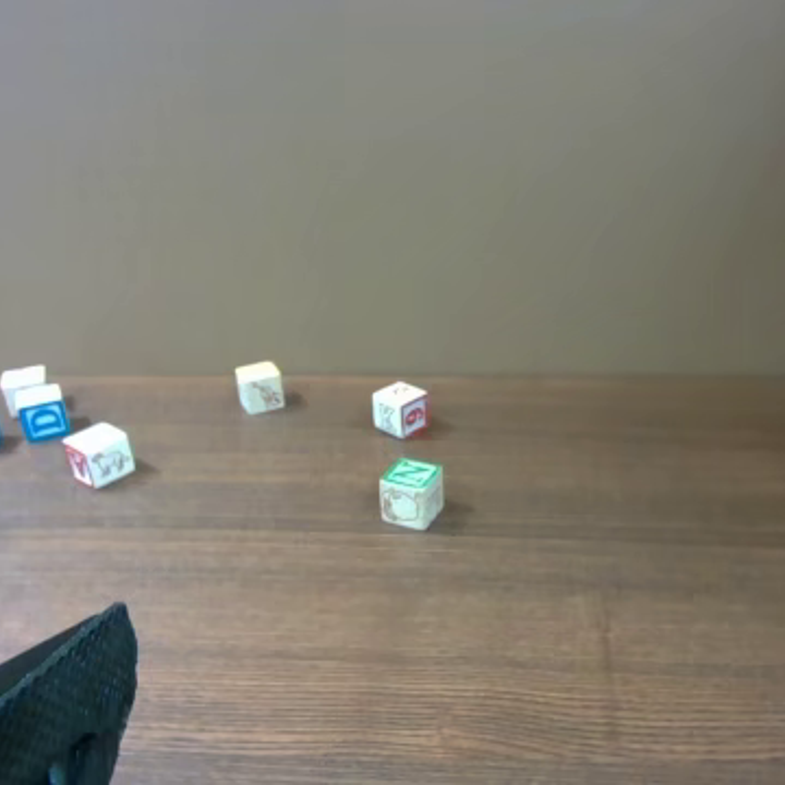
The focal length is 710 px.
how far is the cat-faced cube located at 99,448 in front of gripper along the direction its pointing
Use cm. Format: JSON
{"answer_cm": 32.9}
How far to the left or right of where the gripper is pointing is the cat-faced cube located at 99,448, in cm? Format: JSON Positive means right.
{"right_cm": -25.0}
